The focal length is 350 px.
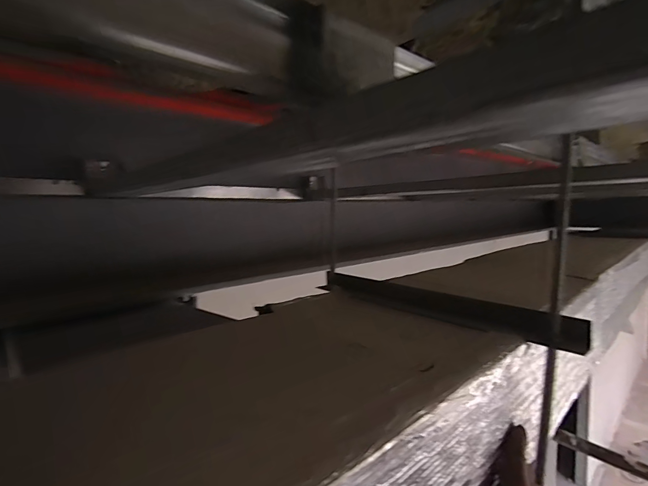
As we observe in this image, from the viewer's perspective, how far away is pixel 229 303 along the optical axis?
1.661 feet

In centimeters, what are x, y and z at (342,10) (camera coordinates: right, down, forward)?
(1.7, -21.6, 32.6)

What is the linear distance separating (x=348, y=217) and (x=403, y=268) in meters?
0.171

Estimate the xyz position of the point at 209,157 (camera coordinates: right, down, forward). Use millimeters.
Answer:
(-205, -153, 627)

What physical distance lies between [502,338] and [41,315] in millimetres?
711

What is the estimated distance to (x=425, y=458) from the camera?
19.9 cm

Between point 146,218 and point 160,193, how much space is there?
48 millimetres

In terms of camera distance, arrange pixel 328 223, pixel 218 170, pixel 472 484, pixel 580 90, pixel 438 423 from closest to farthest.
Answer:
1. pixel 438 423
2. pixel 472 484
3. pixel 580 90
4. pixel 328 223
5. pixel 218 170

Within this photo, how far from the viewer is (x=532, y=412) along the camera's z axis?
0.333 m

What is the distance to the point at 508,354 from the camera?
27.1 centimetres

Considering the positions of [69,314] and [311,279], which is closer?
[311,279]

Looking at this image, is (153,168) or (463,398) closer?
(463,398)

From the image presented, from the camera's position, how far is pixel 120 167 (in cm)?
55.0

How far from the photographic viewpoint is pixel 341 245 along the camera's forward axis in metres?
0.847

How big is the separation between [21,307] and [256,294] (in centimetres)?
41.0

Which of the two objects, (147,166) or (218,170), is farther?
(218,170)

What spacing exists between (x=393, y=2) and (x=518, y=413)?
39.4 centimetres

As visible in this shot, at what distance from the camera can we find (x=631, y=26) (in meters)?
0.246

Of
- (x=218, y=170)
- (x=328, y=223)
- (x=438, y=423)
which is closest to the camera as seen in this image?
(x=438, y=423)

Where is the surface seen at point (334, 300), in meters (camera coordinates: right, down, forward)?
(0.013, 0.069, 0.423)

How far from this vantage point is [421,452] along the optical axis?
19.3 cm

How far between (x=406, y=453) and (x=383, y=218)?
644 mm

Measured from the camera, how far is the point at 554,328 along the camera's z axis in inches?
11.58
